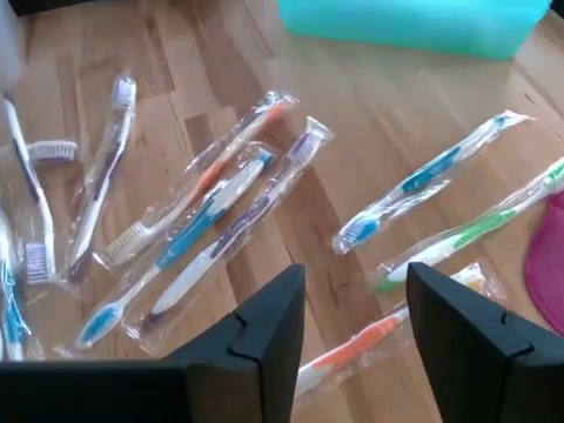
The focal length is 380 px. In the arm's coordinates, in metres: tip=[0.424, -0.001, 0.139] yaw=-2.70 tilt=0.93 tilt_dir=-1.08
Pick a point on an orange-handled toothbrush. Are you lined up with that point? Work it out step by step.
Orange-handled toothbrush: pixel (353, 344)
Where the gripper would land, going straight down: (360, 369)
Gap right in the picture: about -0.003 m
Gap up in the picture: about 0.014 m
Picture right, in the arm's axes = (cos(yaw), sin(yaw)) = (cos(-2.70), sin(-2.70)) = (-0.904, -0.427)
Picture up, in the arm's axes = (-sin(yaw), cos(yaw)) = (0.427, -0.904)
Move = gap right * picture right + gap up * picture up = -0.003 * (-0.904, -0.427) + 0.014 * (0.427, -0.904) = (0.009, -0.011) m
Goal = tip + move = (0.424, -0.001) + (0.009, -0.011) = (0.433, -0.012) m
Distance to move = sqrt(0.009^2 + (-0.011)^2) = 0.014 m
Lined up (within 0.02 m)? 0.014 < 0.02, so yes
